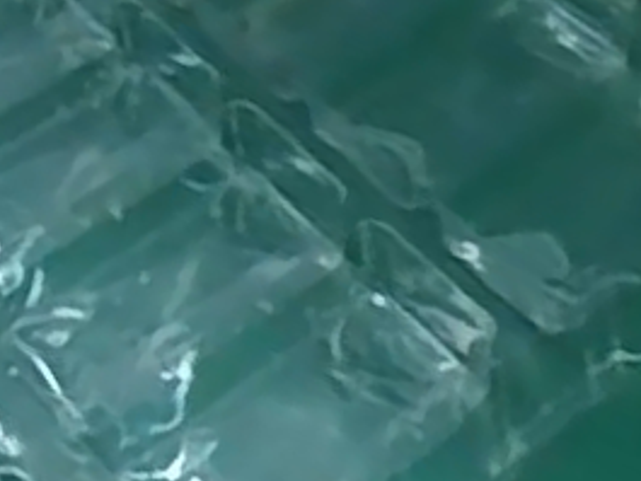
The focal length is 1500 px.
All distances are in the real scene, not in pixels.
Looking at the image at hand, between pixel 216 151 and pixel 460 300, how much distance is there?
0.246ft

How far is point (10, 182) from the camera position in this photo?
383 millimetres

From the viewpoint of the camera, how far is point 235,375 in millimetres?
346

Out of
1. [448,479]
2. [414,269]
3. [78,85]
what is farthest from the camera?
[78,85]

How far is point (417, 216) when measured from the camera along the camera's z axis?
0.365 meters

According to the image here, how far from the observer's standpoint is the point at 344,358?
347mm

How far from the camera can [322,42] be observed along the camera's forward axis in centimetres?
40.6

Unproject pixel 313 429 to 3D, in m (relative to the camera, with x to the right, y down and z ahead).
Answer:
(-0.002, 0.042, 0.335)

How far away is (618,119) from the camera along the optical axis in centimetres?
38.1

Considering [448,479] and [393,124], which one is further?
[393,124]

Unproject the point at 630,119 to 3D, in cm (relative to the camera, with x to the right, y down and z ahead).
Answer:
(7.9, -3.1, 38.1)

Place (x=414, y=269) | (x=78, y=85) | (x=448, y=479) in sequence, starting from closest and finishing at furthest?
(x=448, y=479), (x=414, y=269), (x=78, y=85)

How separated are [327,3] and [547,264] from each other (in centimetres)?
10.7

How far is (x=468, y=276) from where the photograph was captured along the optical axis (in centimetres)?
35.6

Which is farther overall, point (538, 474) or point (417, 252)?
point (417, 252)

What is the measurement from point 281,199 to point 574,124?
7.8 centimetres

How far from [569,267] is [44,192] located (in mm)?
132

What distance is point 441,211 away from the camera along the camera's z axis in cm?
36.6

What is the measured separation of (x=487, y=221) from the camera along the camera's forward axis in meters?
0.367

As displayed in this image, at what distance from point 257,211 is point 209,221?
0.040ft

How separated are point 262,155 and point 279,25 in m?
0.049

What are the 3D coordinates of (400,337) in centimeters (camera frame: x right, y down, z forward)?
(1.8, 2.2, 34.7)

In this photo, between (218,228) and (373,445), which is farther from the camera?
(218,228)
